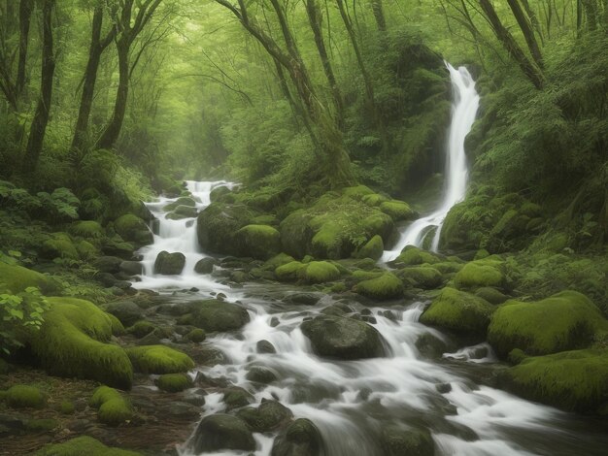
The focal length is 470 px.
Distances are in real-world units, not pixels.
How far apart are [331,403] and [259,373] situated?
1.05 meters

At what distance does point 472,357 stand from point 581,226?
3.93 m

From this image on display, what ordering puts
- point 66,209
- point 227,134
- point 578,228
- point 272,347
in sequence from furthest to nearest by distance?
1. point 227,134
2. point 66,209
3. point 578,228
4. point 272,347

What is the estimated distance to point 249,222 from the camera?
15289 mm

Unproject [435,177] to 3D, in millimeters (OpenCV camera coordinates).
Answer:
(4783, -1853, 17016)

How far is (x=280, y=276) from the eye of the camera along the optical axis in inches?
478

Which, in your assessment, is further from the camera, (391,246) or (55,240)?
(391,246)

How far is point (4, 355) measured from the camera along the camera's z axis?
5230mm

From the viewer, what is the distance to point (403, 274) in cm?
1063

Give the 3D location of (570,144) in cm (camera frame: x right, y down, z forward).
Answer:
(533, -168, 937)

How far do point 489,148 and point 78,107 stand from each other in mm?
13575

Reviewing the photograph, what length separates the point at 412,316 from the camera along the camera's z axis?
27.8 ft

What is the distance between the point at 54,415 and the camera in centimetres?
446

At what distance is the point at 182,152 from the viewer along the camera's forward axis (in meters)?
39.6

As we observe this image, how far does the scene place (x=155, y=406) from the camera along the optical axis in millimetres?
5090

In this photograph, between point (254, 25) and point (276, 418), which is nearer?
point (276, 418)

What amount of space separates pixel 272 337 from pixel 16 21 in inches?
485

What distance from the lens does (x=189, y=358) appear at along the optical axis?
635cm

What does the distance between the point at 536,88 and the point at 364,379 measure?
8085mm

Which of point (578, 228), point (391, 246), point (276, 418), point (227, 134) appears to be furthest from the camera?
point (227, 134)

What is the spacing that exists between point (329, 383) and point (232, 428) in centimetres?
205

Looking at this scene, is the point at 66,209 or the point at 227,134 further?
the point at 227,134

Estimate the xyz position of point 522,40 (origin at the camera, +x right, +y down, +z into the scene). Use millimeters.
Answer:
(7895, -6805, 16953)
